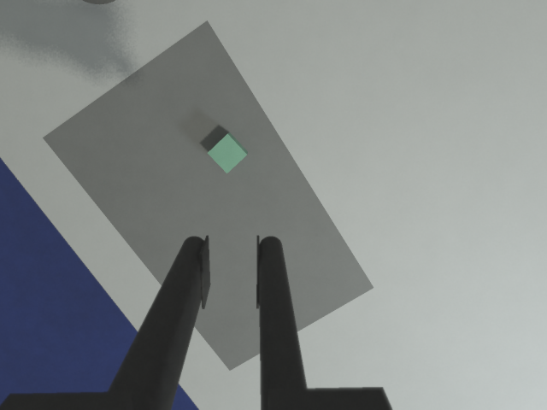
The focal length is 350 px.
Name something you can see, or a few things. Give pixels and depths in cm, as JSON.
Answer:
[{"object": "block", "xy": [228, 153], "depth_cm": 41.7}]

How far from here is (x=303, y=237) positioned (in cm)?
48.2

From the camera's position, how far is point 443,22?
42.2 cm

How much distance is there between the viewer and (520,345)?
0.541 m

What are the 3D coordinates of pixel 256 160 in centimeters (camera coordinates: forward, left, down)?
(45.4, 2.2, -5.8)

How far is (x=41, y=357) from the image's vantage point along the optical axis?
58.03 inches

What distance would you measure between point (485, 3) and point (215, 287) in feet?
1.624

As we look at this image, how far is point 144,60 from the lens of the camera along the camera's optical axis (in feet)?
1.375

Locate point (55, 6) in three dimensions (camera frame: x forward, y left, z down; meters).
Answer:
(0.401, 0.251, -0.228)

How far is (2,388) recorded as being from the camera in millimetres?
1504

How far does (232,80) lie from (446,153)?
0.956 feet

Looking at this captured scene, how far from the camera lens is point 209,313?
0.506 metres

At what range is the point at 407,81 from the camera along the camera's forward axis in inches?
17.22

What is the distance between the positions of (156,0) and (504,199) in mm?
511

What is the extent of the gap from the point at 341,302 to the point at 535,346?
1.035 ft
